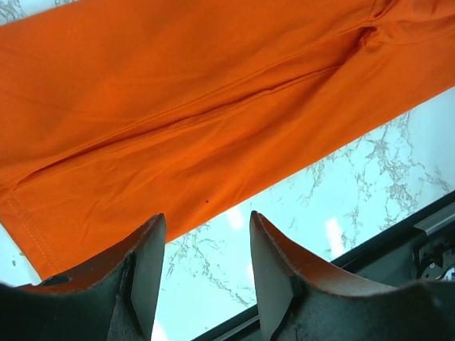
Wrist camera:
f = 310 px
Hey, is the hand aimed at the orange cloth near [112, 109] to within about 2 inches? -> nope
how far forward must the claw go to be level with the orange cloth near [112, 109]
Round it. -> 0.14 metres
